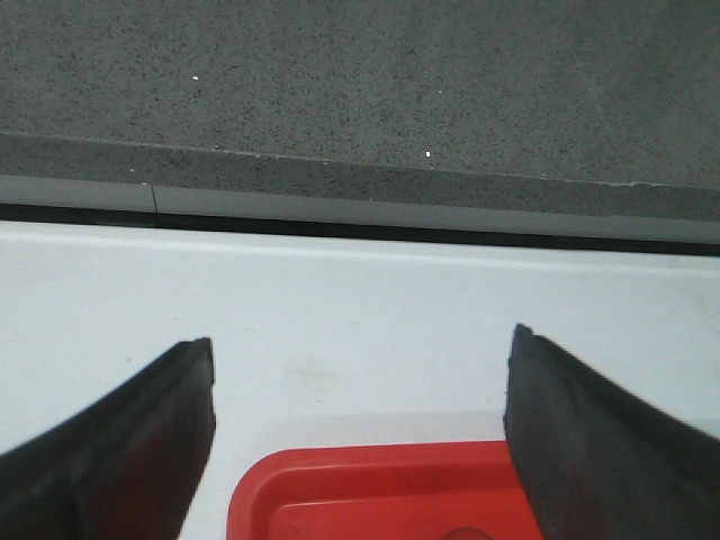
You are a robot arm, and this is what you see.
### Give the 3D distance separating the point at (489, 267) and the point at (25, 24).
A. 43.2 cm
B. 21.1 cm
A

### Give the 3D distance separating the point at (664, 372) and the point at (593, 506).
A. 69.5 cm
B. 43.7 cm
B

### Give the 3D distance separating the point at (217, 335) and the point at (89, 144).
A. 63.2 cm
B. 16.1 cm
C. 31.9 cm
B

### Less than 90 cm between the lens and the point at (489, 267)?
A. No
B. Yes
B

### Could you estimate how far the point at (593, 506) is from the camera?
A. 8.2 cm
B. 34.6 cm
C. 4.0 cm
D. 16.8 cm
A

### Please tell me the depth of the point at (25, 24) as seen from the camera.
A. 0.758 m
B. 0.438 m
B

